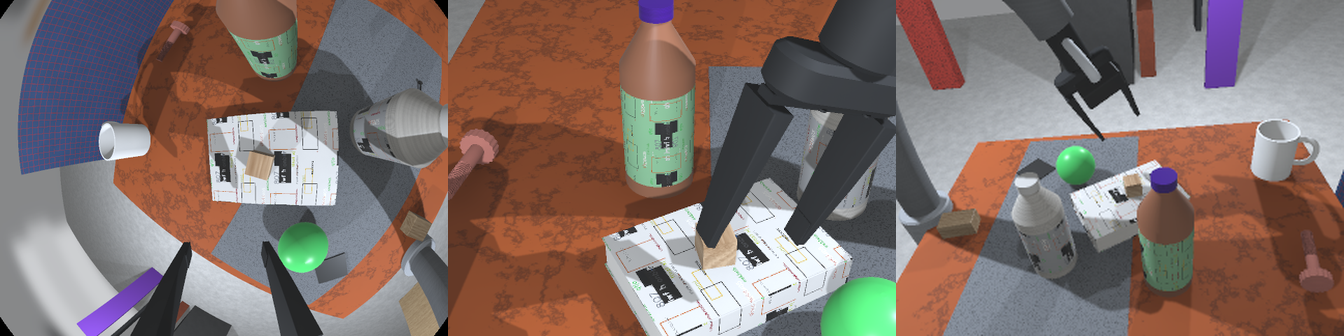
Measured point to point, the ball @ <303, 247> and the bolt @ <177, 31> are 0.399 metres apart.
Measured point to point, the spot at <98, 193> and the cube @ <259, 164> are 2.606 metres apart.
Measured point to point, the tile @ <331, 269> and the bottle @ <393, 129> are 0.255 metres apart.
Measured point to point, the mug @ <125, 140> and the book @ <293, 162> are 0.270 metres apart.
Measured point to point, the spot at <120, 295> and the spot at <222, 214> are 1.914 metres apart.
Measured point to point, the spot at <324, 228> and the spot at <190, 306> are 2.299 metres apart.
